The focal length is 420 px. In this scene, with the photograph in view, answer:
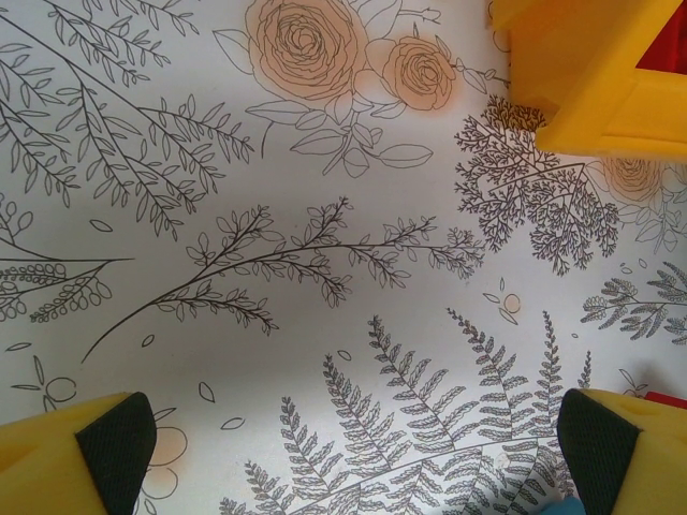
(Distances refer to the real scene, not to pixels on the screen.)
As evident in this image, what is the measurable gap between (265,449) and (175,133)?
3.82 inches

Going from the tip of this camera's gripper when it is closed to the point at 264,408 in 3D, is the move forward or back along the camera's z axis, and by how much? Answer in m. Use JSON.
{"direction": "forward", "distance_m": 0.032}

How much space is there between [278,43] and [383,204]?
61 millimetres

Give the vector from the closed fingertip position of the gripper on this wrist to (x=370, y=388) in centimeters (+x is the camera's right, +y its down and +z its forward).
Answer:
(0.6, 0.9, 4.3)

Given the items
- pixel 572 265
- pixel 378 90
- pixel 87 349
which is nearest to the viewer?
pixel 87 349

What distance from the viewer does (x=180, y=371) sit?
118 millimetres

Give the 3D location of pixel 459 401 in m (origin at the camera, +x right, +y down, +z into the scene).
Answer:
(0.040, 0.051, 0.148)

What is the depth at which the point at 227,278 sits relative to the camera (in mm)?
124

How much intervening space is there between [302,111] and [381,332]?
0.076 m

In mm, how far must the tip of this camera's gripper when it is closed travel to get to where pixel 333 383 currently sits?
40

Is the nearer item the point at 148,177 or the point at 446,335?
the point at 148,177

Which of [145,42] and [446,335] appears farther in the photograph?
[446,335]

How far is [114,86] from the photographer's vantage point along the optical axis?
0.115m

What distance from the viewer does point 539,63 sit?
0.143 meters

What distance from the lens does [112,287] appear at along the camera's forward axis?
0.372 ft

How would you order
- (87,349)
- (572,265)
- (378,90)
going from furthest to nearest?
(572,265) → (378,90) → (87,349)

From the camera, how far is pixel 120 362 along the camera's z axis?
113 mm

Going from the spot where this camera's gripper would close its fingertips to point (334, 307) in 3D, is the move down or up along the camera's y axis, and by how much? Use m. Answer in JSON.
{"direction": "up", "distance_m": 0.019}

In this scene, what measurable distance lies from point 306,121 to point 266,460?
106 mm

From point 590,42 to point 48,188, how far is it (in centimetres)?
15.5

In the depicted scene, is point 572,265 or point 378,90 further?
point 572,265

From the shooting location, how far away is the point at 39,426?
0.075m

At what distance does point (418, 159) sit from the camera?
146 mm

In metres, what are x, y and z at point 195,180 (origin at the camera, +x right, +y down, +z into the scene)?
(-0.044, -0.023, 0.122)

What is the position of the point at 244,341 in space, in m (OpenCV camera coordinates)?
(-0.031, 0.025, 0.124)

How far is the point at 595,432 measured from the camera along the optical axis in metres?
0.080
